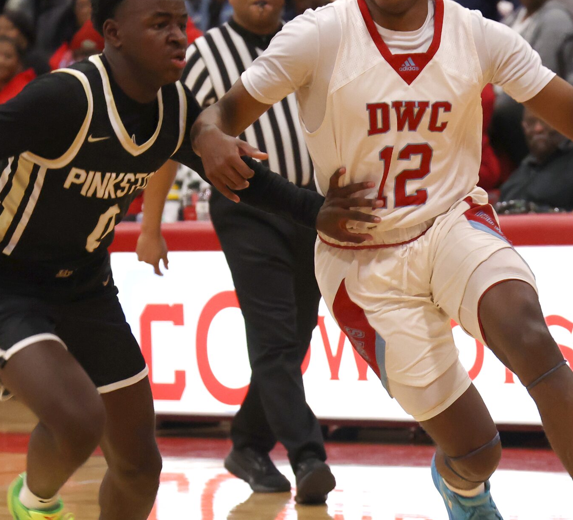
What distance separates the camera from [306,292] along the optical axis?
41.3 feet

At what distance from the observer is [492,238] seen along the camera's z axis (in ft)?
25.0

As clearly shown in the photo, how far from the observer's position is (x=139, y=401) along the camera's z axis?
795cm

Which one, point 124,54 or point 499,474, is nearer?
point 124,54

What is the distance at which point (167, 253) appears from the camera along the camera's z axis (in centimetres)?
1444

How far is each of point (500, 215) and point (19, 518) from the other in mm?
7378

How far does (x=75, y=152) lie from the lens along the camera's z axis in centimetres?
760

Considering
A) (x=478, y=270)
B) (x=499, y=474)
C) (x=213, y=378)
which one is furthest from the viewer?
(x=213, y=378)

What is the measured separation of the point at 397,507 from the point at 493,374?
2.86m

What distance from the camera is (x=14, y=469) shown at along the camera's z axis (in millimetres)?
14140

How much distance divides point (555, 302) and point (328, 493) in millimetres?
2631

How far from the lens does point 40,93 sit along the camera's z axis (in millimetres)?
7409

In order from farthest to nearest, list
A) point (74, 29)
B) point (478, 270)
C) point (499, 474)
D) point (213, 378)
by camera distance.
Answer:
1. point (74, 29)
2. point (213, 378)
3. point (499, 474)
4. point (478, 270)

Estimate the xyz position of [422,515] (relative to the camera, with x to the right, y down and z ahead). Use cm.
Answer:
(54, 102, 1125)

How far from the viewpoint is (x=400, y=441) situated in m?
15.9

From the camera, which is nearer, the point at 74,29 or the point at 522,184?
the point at 522,184

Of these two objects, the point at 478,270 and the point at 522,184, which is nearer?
the point at 478,270

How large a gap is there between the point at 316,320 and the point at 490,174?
5.79 metres

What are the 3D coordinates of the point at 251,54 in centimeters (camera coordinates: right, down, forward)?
(-16, -91, 1251)

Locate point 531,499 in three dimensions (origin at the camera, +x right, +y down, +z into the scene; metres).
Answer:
(1.03, 1.00, 11.85)

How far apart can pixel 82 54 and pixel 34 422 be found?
4.61 metres

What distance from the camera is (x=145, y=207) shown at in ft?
37.5

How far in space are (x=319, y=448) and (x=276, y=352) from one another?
1.56ft
